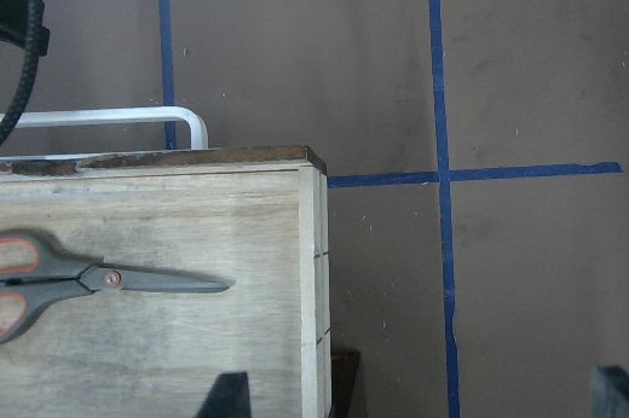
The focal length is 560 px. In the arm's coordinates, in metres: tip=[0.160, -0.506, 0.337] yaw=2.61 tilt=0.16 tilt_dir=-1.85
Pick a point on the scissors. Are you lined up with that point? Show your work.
Scissors: pixel (29, 276)
Going straight down, the gripper lands at: (408, 263)
Gap right in the picture ≈ -0.264 m
Gap up in the picture ≈ 0.009 m, after correcting for the viewing angle (in raw pixels, the point is below the landing spot)
Picture right, in the arm's axes = (cos(yaw), sin(yaw)) = (cos(2.61), sin(2.61)) = (-0.862, 0.507)
Picture up, in the arm's axes = (-sin(yaw), cos(yaw)) = (-0.507, -0.862)
Move = gap right × picture right + gap up × picture up = -0.264 × (-0.862, 0.507) + 0.009 × (-0.507, -0.862) = (0.223, -0.142) m
New position = tip + move = (0.160, -0.506) + (0.223, -0.142) = (0.383, -0.648) m
Distance to move = √(0.223² + (-0.142)²) = 0.264 m
Lined up (within 0.02 m)? 0.264 ≥ 0.02, so no
